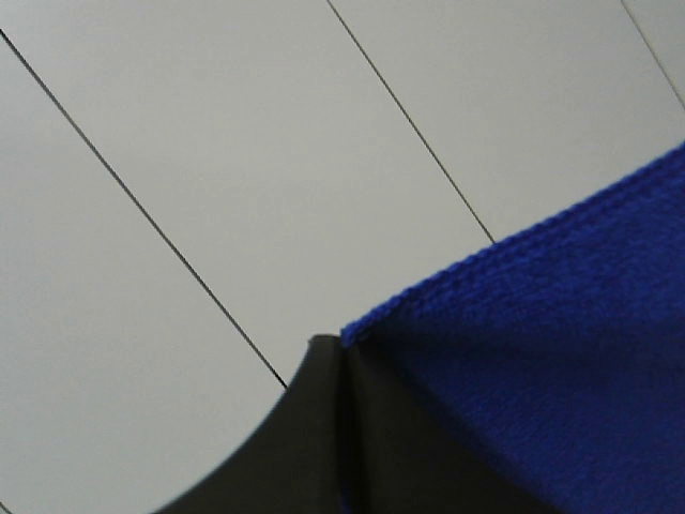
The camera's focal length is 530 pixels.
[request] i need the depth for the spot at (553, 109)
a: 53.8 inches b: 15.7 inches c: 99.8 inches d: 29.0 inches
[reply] d
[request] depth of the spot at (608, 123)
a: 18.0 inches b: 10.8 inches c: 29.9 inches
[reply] c
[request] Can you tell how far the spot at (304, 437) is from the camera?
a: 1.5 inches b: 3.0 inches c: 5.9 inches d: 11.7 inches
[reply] b
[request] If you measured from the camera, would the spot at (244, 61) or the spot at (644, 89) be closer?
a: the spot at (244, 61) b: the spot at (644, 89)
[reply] a
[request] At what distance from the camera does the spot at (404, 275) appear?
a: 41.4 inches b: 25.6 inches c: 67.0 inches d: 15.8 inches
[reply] b
